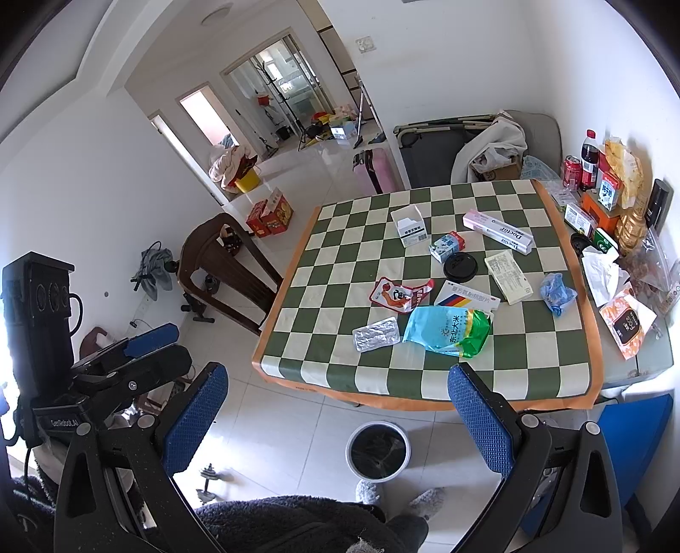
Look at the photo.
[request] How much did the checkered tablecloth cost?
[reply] I can't tell its price from the photo.
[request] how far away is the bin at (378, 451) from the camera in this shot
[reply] 0.939m
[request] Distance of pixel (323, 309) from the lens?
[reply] 0.716m
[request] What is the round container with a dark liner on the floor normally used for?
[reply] Holding rubbish
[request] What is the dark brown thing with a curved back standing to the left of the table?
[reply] It is a wooden chair.
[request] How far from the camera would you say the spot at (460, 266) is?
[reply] 0.592m
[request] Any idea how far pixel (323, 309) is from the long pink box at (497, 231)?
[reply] 0.518m
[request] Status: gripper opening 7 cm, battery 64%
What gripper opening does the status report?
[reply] The status reports a gripper opening of 7 cm.
